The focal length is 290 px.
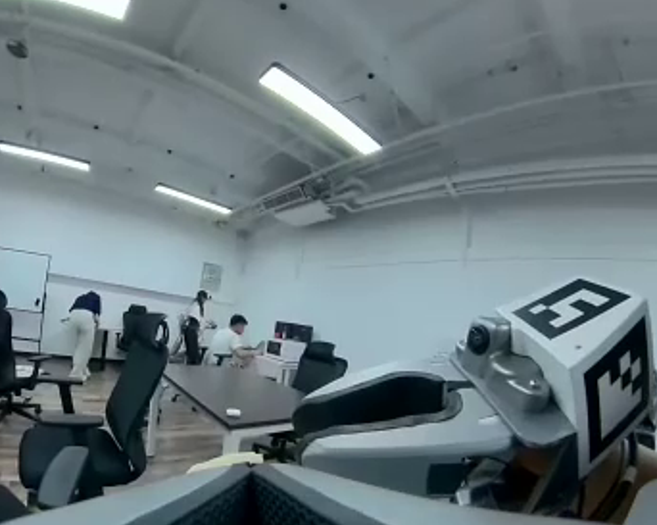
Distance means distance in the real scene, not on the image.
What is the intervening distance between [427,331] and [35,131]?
6.17m

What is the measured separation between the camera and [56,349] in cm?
329.7

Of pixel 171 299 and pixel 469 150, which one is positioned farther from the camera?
pixel 171 299

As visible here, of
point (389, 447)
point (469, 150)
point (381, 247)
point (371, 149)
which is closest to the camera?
point (389, 447)

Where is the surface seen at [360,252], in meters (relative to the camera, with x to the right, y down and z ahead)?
(0.472, -0.146, 4.508)

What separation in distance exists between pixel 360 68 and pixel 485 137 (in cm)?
168.3

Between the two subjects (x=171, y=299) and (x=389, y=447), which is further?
(x=171, y=299)

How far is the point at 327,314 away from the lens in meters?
4.52

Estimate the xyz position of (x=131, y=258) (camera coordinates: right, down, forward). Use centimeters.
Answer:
(-350.6, -20.9, 451.7)

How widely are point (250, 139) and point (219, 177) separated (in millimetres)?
1208

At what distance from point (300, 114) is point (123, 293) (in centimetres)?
411.6

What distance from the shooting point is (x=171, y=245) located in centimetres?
512.8

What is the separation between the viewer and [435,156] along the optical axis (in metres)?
3.88

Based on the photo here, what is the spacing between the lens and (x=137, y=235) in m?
4.64

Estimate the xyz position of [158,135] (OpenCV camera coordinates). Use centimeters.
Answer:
(-231.1, -196.1, 369.9)

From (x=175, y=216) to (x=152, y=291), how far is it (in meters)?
1.57

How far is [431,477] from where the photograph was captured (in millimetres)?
115

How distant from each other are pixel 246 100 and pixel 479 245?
10.081 ft

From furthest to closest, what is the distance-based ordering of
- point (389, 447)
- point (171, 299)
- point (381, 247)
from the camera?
point (171, 299) → point (381, 247) → point (389, 447)

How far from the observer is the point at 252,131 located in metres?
3.51

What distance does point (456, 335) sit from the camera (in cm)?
326.3

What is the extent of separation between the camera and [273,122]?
144.76 inches

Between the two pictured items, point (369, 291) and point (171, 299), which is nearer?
point (369, 291)
